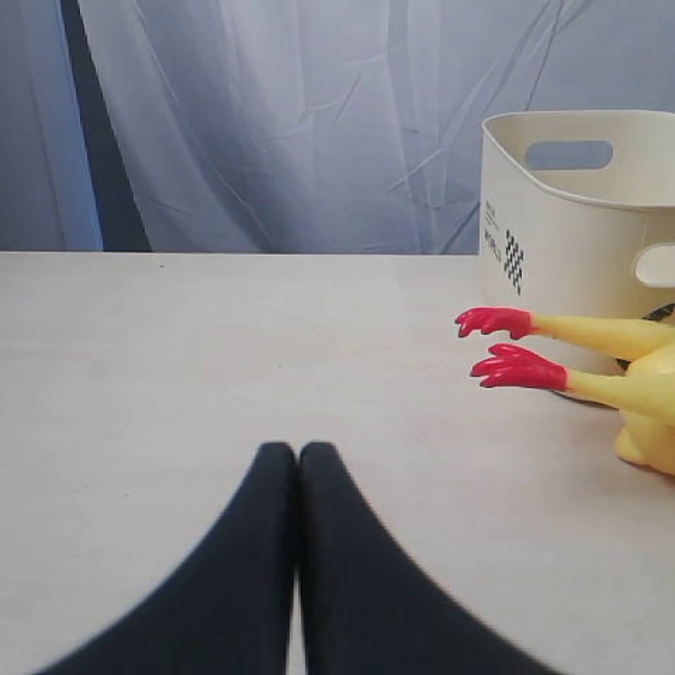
If the red feet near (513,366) were nudged away from the picture's centre line, which way would it travel, right or left?
Right
A puck slides from the red feet horizontally toward the right border of the image. Will it go over the image's central vertical line?
No
